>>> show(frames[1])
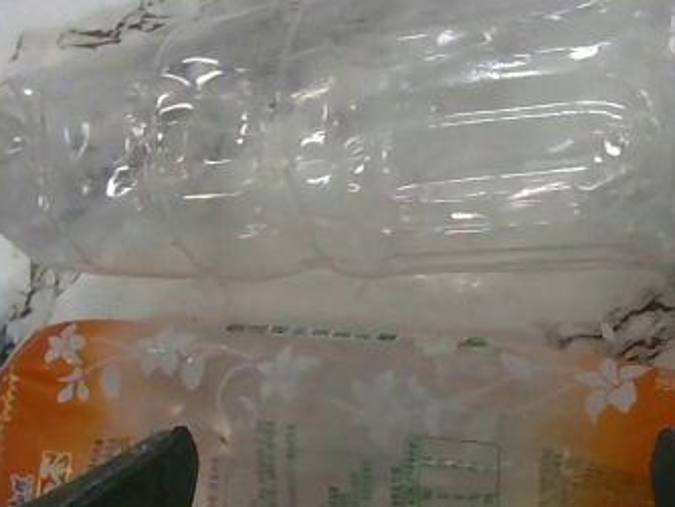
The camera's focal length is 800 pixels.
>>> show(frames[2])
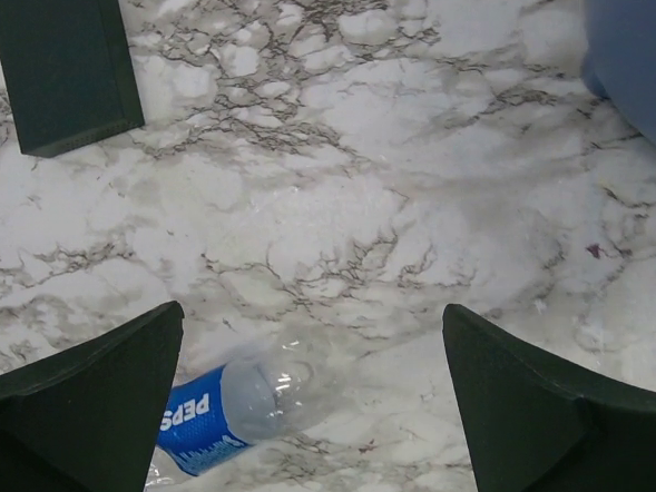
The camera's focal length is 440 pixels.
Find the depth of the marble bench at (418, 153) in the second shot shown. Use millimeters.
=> 288 mm
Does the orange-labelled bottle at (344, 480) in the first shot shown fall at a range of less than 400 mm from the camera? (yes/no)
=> yes
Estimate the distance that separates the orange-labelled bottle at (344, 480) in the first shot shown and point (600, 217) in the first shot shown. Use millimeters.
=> 80 mm
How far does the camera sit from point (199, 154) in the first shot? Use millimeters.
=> 168 mm
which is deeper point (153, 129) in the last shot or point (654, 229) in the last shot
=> point (153, 129) in the last shot
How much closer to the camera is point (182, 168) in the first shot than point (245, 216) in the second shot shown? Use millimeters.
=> 154 mm
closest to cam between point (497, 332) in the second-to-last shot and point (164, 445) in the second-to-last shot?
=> point (164, 445) in the second-to-last shot
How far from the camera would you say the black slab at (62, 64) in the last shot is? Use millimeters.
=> 331 mm
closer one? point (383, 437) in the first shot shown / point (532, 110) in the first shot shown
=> point (532, 110) in the first shot shown
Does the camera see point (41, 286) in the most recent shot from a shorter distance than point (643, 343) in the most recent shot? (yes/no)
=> no
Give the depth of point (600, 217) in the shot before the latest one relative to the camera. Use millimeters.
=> 145 mm
